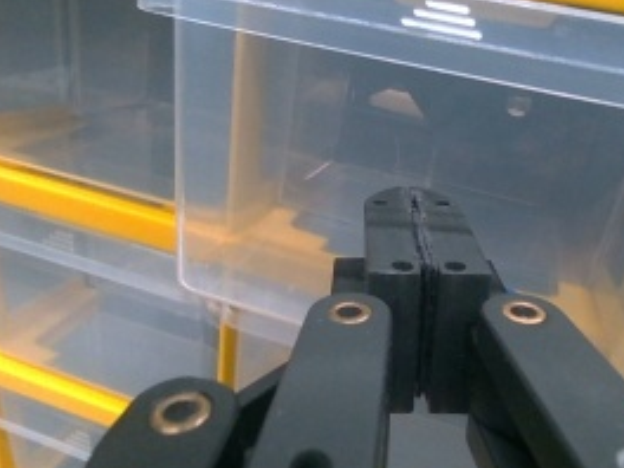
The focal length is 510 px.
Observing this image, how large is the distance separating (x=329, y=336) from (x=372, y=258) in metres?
0.023

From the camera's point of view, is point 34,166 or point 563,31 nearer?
point 563,31

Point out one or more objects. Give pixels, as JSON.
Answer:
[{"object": "clear drawer", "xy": [481, 138]}]

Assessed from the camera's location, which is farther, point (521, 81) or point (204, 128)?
point (204, 128)

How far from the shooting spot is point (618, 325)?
0.420 ft

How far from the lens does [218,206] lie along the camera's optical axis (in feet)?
0.533

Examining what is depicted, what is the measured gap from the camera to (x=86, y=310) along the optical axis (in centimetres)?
21.5

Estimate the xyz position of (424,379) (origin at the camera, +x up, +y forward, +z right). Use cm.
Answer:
(-2.6, 9.1, 2.0)

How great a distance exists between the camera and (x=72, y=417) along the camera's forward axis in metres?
0.233

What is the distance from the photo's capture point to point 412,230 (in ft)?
0.337

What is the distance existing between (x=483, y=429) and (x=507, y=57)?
0.077 meters

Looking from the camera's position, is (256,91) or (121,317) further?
(121,317)

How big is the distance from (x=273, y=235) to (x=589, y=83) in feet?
0.333

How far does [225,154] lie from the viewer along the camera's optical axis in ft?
0.507

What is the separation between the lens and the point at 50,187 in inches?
7.52

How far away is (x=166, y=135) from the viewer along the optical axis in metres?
0.175

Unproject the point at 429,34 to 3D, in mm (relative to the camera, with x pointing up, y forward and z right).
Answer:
(45, 112, 26)
